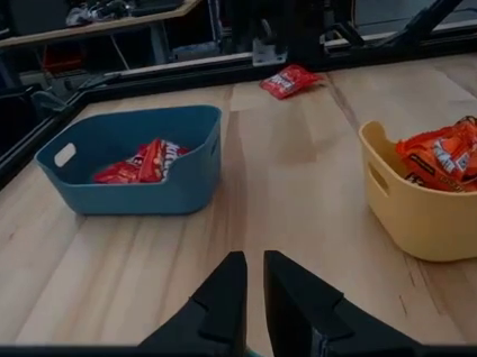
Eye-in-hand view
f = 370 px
### Using depth, how far is the red candy pack at (295,78) from the yellow tray at (447,226) (millimeters)?
357 mm

### ok so the yellow tray at (447,226) and the red candy pack at (295,78), which one is further away from the camera in this shot
the red candy pack

### What does the blue tray at (102,139) measure across (millimeters)?
156 mm

### Guess how far the blue tray at (102,139) is from the lens. Report lengths in millimeters.
377 mm

